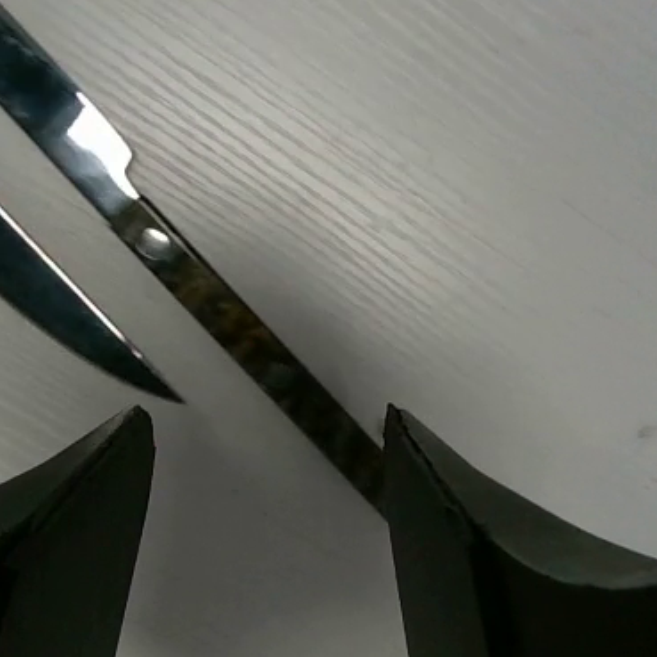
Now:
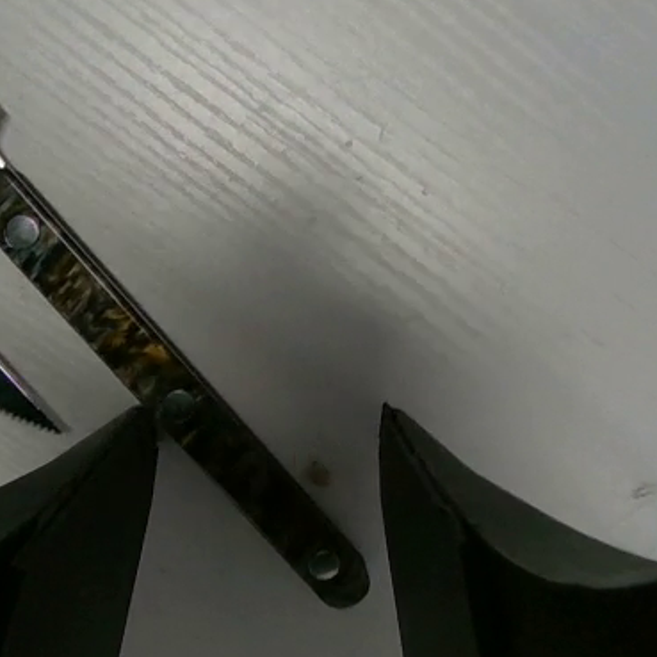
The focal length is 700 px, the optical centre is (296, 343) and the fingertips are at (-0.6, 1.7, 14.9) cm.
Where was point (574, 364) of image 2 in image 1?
[584, 332]
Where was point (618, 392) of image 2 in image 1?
[621, 353]
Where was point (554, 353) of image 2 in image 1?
[568, 324]
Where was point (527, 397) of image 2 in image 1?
[547, 360]
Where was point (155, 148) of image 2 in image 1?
[252, 174]
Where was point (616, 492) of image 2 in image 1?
[624, 434]
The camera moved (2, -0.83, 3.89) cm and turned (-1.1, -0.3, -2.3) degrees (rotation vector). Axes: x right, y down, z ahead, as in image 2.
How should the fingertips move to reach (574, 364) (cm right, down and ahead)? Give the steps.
In image 1: (584, 332)
Lens distortion: small
Without the rotation = (584, 332) rotated by (1.1, 0.3, 2.3) degrees = (589, 330)
Disparity in y = 330 - 364 = -34 px
Pixels from centre = 330 - 343 = -13 px
Depth = (focal length * move down - pixels from centre * move ahead) / disparity = (700 * (-0.83) - (-13) * 3.89) / (-34) = (-581 - (-50.57)) / (-34) = -530.43 / (-34) = 15.6 cm
Right of the camera = (x - centre x) * depth / focal length = (574 - 296) * 15.6 / 700 = 6.2 cm
Down from the camera = (y - centre y) * depth / focal length = (364 - 343) * 15.6 / 700 = 0.5 cm
Offset = (right, down, depth) - fingertips = (6.2, 0.5, 15.6) - (-0.6, 1.7, 14.9) = (6.8, -1.2, 0.7) cm
Would the fingertips close on that exact spot? no
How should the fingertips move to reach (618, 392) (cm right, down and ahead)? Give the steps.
In image 1: (621, 353)
Lens distortion: small
Without the rotation = (621, 353) rotated by (1.1, 0.3, 2.3) degrees = (625, 353)
Disparity in y = 353 - 392 = -39 px
Pixels from centre = 353 - 343 = 10 px
Depth = (focal length * move down - pixels from centre * move ahead) / disparity = (700 * (-0.83) - 10 * 3.89) / (-39) = (-581 - 38.9) / (-39) = -619.9 / (-39) = 15.9 cm
Right of the camera = (x - centre x) * depth / focal length = (618 - 296) * 15.9 / 700 = 7.3 cm
Down from the camera = (y - centre y) * depth / focal length = (392 - 343) * 15.9 / 700 = 1.1 cm
Offset = (right, down, depth) - fingertips = (7.3, 1.1, 15.9) - (-0.6, 1.7, 14.9) = (7.9, -0.6, 1.0) cm
Would the fingertips close on that exact spot? no
